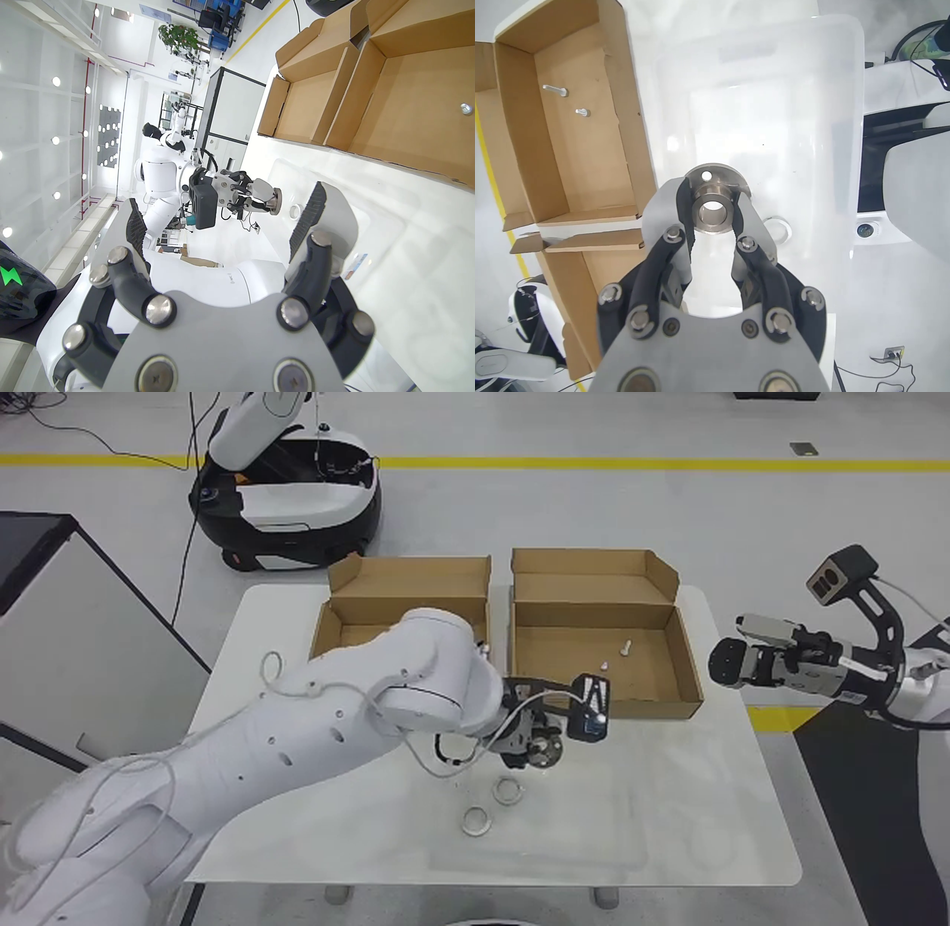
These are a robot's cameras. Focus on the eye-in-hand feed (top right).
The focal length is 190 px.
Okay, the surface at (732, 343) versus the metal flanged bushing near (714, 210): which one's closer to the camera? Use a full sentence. When the surface at (732, 343) and the metal flanged bushing near (714, 210) are compared by distance to the camera, the closer is the surface at (732, 343).
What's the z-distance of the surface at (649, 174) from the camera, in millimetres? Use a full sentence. In camera coordinates, the surface at (649, 174) has a depth of 300 millimetres.
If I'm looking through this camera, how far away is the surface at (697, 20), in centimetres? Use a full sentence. Seen from the camera, the surface at (697, 20) lies at a depth of 25 centimetres.
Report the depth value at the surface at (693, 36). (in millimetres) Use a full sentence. From where the picture was taken, the surface at (693, 36) is about 259 millimetres away.
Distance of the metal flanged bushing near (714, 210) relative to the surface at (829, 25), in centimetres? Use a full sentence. A straight line from the surface at (829, 25) to the metal flanged bushing near (714, 210) would be 29 centimetres long.
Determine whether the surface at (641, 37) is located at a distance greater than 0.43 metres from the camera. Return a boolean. False
